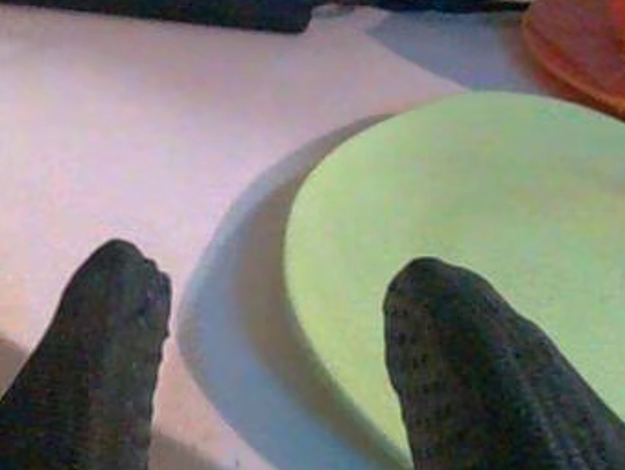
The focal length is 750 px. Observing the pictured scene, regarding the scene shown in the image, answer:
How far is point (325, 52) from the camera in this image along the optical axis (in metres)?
0.395

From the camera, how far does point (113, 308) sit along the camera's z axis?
0.081 m

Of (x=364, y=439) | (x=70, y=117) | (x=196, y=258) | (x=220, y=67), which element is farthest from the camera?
(x=220, y=67)

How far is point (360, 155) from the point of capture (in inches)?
10.98

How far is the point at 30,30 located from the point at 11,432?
323 mm

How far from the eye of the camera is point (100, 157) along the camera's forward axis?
0.264 metres

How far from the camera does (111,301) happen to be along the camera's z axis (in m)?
0.083

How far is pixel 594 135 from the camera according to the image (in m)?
0.331

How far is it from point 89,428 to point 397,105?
0.300 metres

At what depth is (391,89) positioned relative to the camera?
0.366 meters

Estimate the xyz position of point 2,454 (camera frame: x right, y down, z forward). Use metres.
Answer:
(-0.027, 0.019, 0.062)

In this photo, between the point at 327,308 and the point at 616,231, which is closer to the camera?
the point at 327,308

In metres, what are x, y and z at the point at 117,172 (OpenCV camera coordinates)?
(-0.070, -0.022, 0.258)

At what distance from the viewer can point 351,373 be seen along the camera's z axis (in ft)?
0.596

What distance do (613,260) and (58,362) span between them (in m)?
0.238

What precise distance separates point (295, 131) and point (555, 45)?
177 millimetres

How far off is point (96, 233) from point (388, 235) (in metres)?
0.095

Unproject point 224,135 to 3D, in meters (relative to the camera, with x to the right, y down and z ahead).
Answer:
(-0.036, -0.039, 0.294)

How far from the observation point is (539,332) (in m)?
0.085

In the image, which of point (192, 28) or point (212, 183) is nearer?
point (212, 183)

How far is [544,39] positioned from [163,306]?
0.370 metres

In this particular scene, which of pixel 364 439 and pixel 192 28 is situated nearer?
pixel 364 439

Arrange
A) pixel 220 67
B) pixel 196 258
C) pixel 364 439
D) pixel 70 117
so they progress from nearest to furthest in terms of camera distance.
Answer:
pixel 364 439 → pixel 196 258 → pixel 70 117 → pixel 220 67
